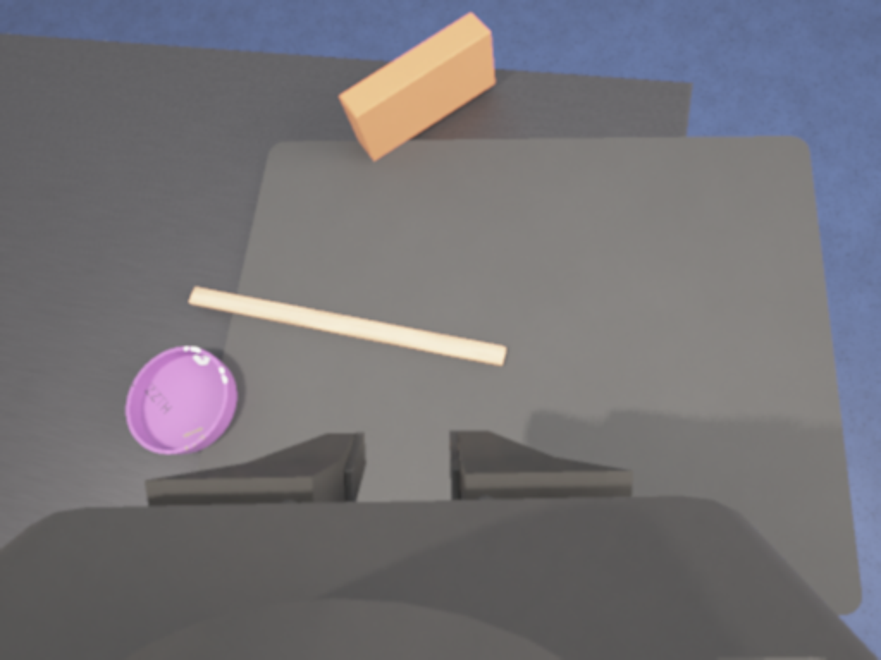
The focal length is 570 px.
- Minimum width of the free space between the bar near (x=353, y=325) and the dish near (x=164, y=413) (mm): 25
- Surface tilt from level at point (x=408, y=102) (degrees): 90
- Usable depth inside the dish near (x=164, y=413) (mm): 8
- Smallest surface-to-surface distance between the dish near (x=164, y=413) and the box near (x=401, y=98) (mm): 134
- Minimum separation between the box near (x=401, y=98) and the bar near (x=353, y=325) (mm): 92
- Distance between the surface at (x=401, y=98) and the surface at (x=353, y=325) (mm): 117
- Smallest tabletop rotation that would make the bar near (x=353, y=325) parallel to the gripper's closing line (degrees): 15
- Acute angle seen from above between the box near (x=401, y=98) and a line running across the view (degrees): 33
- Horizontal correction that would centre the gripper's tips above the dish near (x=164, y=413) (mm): 139
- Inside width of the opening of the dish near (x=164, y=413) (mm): 49
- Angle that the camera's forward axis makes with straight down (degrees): 21
